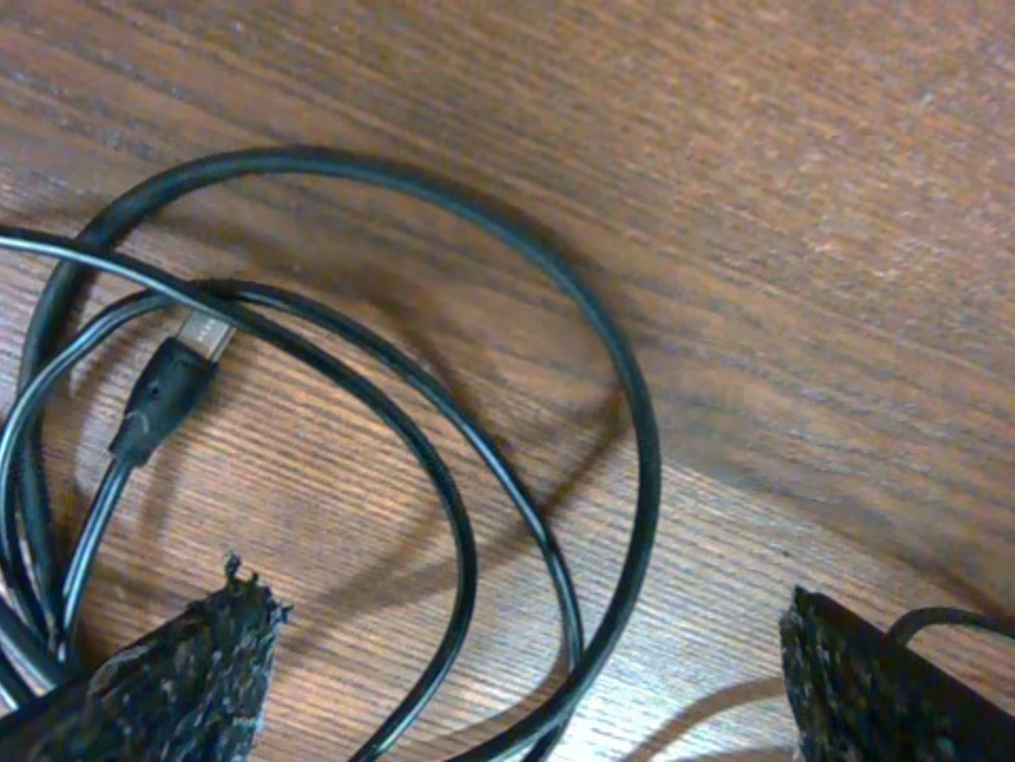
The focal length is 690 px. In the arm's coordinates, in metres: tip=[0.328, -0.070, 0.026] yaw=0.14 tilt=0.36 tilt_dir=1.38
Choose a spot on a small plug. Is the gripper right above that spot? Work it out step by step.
Small plug: at (168, 390)
Going straight down, the gripper lands at: (515, 537)
Error right in the image ~ -0.059 m
Error up in the image ~ 0.030 m
Image right, in the arm's axes = (cos(yaw), sin(yaw)) = (cos(0.14), sin(0.14)) = (0.990, 0.140)
Image up, in the arm's axes = (-sin(yaw), cos(yaw)) = (-0.140, 0.990)
Move = error right * image right + error up * image up = -0.059 * (0.990, 0.140) + 0.030 * (-0.140, 0.990) = (-0.063, 0.021) m
Target = tip + move = (0.328, -0.070) + (-0.063, 0.021) = (0.265, -0.049) m
Distance to move = sqrt((-0.063)**2 + 0.021**2) = 0.066 m
Lined up (within 0.02 m)? 0.066 >= 0.02, so no
